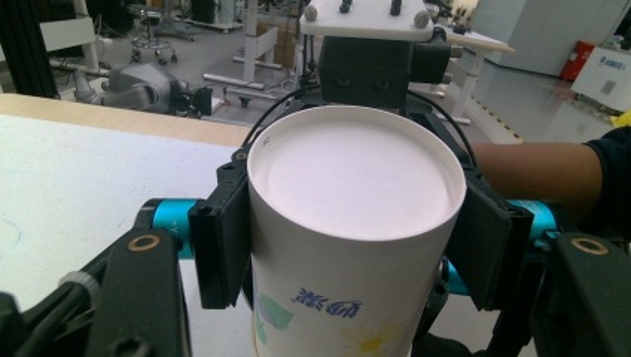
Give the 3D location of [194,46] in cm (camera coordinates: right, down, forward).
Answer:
(-128.6, -139.1, 343.3)

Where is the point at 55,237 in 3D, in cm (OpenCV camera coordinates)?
(-22.2, 5.2, 27.4)

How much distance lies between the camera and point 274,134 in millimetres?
96

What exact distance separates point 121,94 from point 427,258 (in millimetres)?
1917

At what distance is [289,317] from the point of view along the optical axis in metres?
0.09

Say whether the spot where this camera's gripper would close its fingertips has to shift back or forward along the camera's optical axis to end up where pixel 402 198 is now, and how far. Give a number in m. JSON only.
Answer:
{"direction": "back", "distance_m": 0.031}

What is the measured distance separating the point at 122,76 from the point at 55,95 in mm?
660

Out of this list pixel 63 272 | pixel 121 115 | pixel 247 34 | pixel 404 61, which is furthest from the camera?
pixel 247 34

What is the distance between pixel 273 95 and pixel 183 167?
2.12m

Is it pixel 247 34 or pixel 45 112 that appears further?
pixel 247 34

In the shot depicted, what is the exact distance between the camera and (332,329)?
84 millimetres

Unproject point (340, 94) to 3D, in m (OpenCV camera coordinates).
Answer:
(0.012, -0.040, 0.158)

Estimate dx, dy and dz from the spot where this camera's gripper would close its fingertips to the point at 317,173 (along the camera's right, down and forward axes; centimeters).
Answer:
(-1.0, -0.8, -2.5)

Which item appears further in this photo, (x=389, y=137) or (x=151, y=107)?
(x=151, y=107)

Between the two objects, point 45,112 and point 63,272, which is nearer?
point 63,272

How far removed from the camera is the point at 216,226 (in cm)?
7.2

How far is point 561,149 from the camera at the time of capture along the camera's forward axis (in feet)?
1.02

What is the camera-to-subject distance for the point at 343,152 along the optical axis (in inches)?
3.68

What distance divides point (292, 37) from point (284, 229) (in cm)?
334.4

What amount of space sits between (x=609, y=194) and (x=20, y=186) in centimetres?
57.2

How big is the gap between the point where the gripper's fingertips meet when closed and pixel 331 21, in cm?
7.8

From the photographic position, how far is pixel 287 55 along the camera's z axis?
10.555 feet

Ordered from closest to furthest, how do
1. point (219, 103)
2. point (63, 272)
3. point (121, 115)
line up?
point (63, 272), point (121, 115), point (219, 103)

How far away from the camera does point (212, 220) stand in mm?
71

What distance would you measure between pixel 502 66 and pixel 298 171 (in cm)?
600.7

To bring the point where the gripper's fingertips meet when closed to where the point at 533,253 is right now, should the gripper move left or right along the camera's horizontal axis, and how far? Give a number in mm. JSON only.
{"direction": "right", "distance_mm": 40}

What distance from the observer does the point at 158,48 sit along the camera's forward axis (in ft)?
9.37
